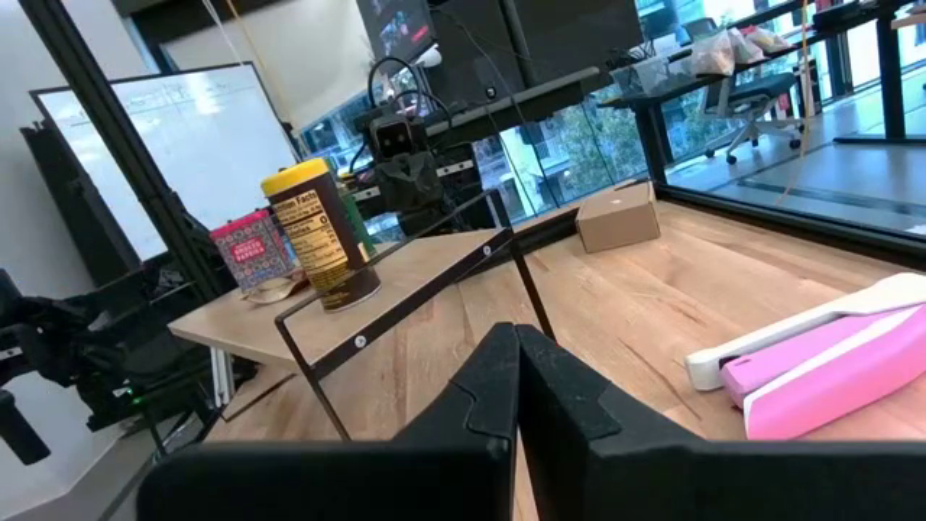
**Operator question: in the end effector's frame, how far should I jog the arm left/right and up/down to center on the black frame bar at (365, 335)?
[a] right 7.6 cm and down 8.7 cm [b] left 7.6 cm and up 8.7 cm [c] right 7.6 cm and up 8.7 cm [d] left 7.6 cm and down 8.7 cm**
[d]

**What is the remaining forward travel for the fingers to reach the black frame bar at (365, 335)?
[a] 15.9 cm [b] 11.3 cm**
[a]

